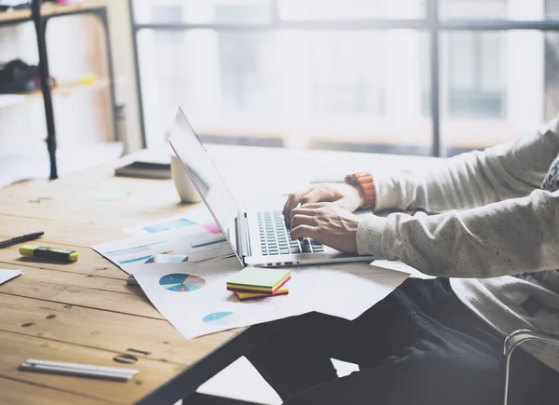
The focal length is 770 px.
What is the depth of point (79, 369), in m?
1.007
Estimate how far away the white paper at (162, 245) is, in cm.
149.8
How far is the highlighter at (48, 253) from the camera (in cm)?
148.1
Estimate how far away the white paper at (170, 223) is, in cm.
164.9
